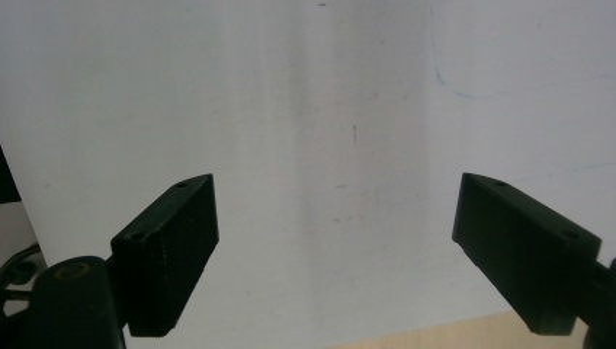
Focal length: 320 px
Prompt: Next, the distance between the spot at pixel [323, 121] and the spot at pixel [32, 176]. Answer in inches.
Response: The distance is about 8.0in.

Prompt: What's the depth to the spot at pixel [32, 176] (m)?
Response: Roughly 0.213m.

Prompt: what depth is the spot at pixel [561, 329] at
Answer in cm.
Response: The spot at pixel [561, 329] sits about 6.9cm away.

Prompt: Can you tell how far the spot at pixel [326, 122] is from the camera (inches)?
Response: About 8.9in.

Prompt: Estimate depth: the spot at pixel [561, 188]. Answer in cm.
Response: Maybe 26.1cm.

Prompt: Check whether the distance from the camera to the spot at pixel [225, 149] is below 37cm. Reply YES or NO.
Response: YES

